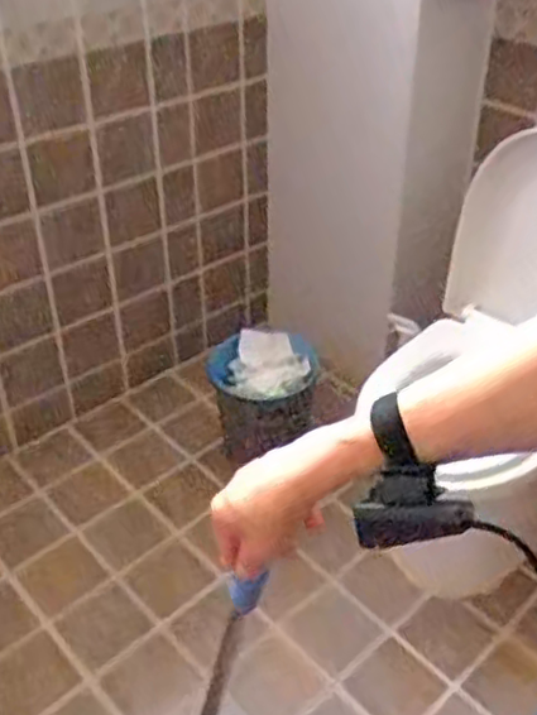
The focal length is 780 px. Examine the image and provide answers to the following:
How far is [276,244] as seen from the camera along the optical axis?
1.747 m

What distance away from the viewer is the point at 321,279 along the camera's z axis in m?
1.841

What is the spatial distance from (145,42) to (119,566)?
97.9 cm

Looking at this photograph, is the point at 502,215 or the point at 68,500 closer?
the point at 502,215

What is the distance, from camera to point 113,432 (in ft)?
5.533

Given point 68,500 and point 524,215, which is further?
point 68,500

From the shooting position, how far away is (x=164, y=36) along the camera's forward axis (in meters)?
1.433

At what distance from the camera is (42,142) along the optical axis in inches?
56.61

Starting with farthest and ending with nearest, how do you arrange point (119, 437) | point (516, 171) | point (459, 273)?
point (119, 437) → point (459, 273) → point (516, 171)

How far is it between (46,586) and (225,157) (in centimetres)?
95.0

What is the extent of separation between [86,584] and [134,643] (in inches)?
6.43

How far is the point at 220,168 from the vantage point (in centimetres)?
171.0

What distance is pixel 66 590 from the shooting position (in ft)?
4.796

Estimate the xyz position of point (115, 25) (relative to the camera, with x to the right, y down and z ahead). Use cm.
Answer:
(-28.7, -62.3, 144.6)

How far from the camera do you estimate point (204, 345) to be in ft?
6.730

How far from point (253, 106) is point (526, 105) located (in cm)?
59.4

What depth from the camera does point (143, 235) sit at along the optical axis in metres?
1.727

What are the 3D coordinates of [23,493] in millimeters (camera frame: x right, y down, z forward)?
(-504, 277, 1663)

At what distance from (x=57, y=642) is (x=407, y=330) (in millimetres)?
873

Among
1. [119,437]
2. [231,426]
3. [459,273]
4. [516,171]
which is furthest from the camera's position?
[119,437]

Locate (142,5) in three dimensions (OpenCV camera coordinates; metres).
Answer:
(-0.247, -0.686, 1.496)

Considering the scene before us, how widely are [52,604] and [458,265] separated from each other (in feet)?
3.076

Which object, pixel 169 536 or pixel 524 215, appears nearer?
pixel 524 215
